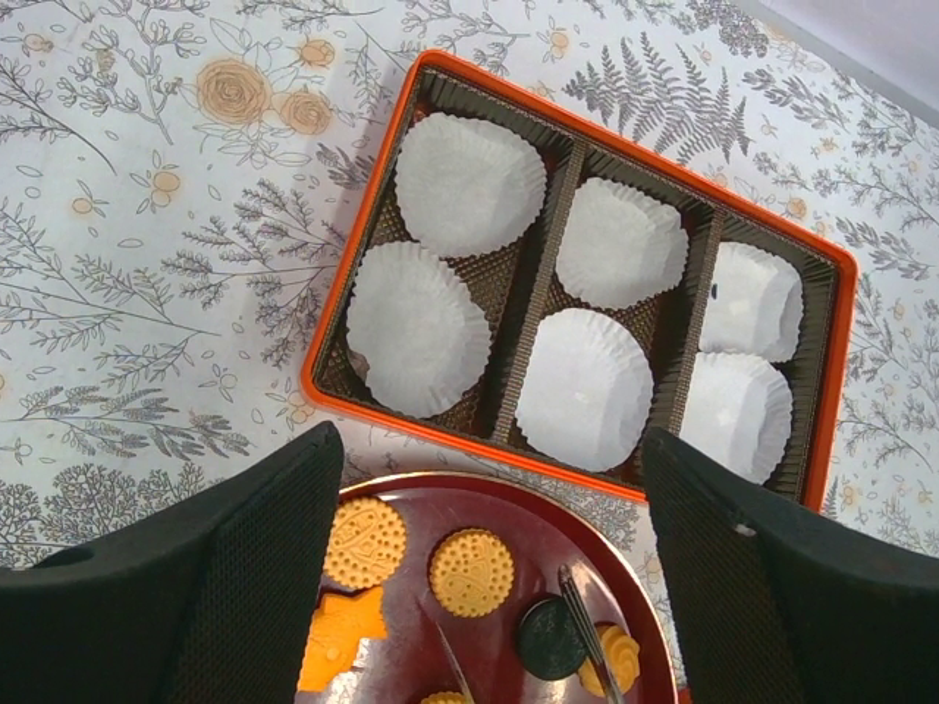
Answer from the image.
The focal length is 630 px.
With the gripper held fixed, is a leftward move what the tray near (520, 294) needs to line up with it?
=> yep
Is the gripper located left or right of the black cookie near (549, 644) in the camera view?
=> left
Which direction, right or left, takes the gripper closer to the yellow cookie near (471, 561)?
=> left
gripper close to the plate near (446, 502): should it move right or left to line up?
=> left
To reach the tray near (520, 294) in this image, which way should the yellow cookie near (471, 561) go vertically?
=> up
